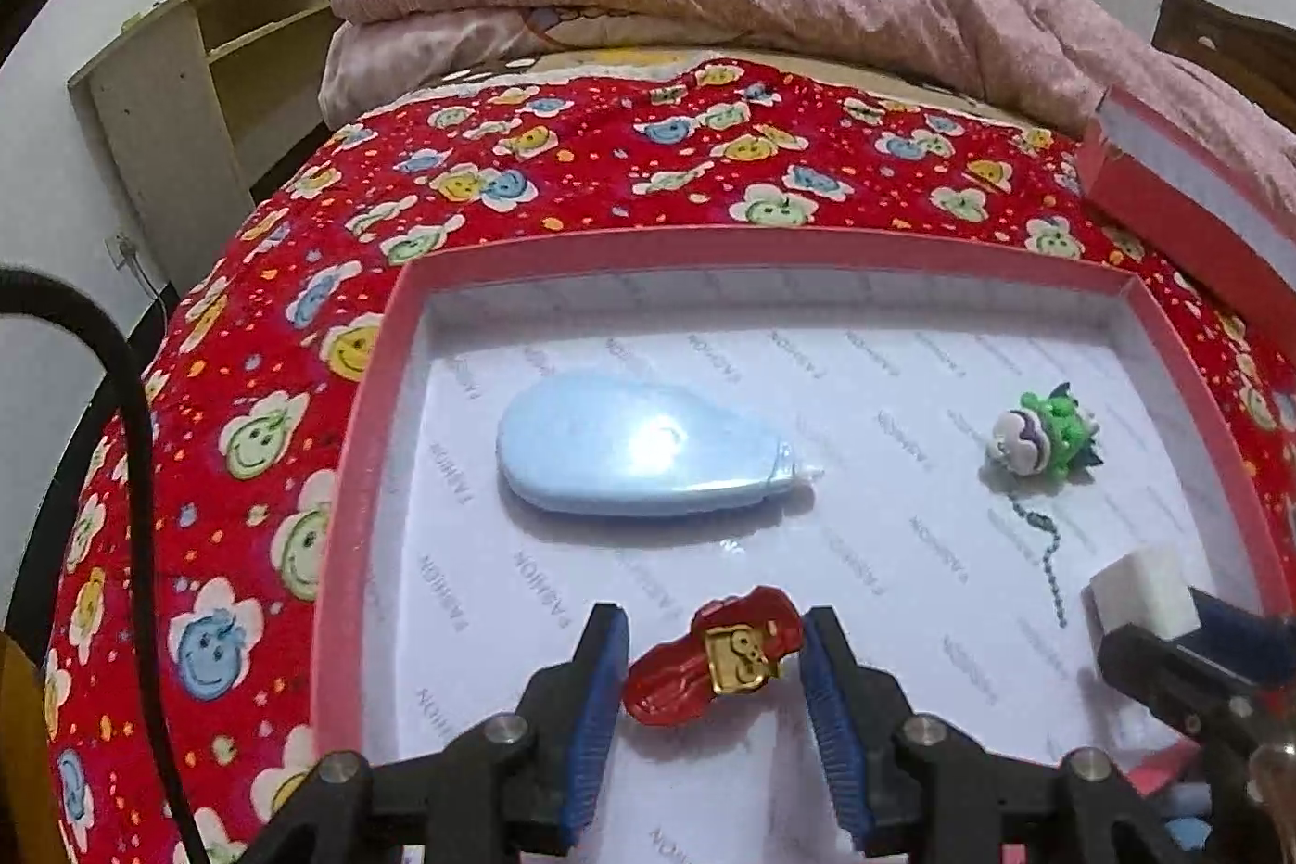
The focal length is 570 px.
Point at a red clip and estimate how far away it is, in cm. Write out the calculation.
Position in the image: (733, 643)
Endpoints: (692, 620), (727, 694)
Span in pixels = sqrt((727 - 692)**2 + (694 - 620)**2) = 82 px
Real span ~ 1.7 cm
Distance = focal length * real span / span in pixels = 570 * 1.7 / 82 = 11.8 cm
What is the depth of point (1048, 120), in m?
0.476
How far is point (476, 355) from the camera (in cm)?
16.9
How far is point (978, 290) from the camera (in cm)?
18.5
